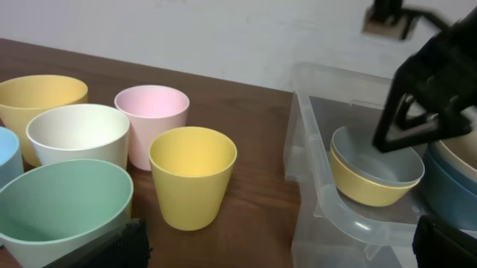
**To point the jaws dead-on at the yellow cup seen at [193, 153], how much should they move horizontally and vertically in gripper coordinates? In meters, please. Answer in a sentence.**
To center the yellow cup seen at [193, 153] on the tool axis, the gripper moves 0.087m left and 0.076m down.

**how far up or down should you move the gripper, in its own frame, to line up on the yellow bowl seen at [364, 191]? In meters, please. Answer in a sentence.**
The up/down offset of the yellow bowl seen at [364, 191] from the tool axis, in the gripper's frame, is 0.133m down.

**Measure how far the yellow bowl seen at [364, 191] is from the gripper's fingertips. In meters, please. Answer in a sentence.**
Measured from the fingertips, the yellow bowl seen at [364, 191] is 0.256m away.

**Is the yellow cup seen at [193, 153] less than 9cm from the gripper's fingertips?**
no

